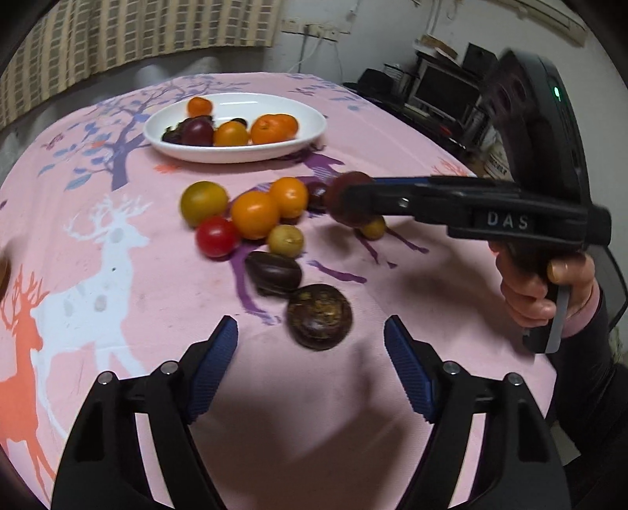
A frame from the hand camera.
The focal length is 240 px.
Prompt: Are the camera and the point at x=230, y=368 separated by more than 20 centimetres?
Response: No.

Prompt: I want to know how far the point at x=376, y=141 is from the camera. Measure in cm. Answer in a sentence.
Response: Relative to the camera, the point at x=376, y=141 sits at a depth of 36.0 centimetres.

Prompt: How much depth separates the point at x=161, y=237 from the point at x=240, y=193? Measure in cm. Answer in a sentence.
Response: Along the viewing axis, the point at x=240, y=193 lies beyond the point at x=161, y=237 by 4.1 centimetres.

Prompt: What's the distance from my viewpoint to the point at x=145, y=369? Measure in cm. Answer in a sentence.
Response: The point at x=145, y=369 appears at a camera distance of 10.8 centimetres.

Prompt: What's the distance from my viewpoint to the point at x=435, y=296? Measure in cm. Answer in a sentence.
Response: Relative to the camera, the point at x=435, y=296 sits at a depth of 18.3 centimetres.

Prompt: Quick one: depth of the point at x=378, y=264? Measure in cm. Answer in a sentence.
Response: The camera's distance to the point at x=378, y=264 comes out to 19.6 centimetres.

